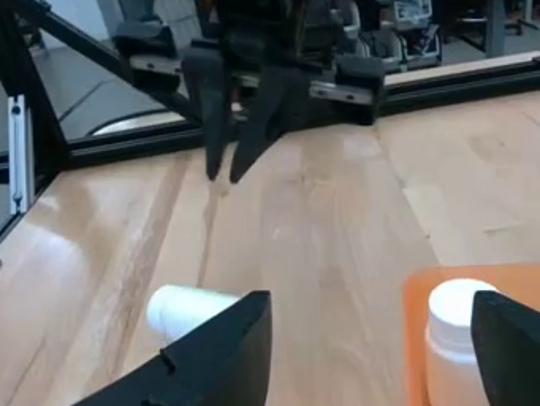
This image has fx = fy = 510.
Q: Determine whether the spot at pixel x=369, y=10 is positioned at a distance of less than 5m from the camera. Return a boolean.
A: True
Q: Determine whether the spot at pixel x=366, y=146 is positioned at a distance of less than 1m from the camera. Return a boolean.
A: True
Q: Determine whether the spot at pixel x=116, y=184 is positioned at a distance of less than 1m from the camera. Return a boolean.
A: True
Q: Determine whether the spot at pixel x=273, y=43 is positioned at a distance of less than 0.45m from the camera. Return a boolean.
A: True
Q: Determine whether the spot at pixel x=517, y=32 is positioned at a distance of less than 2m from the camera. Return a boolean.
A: False
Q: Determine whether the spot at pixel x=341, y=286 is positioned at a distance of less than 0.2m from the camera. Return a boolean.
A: False
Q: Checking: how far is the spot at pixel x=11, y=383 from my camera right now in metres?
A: 0.360m
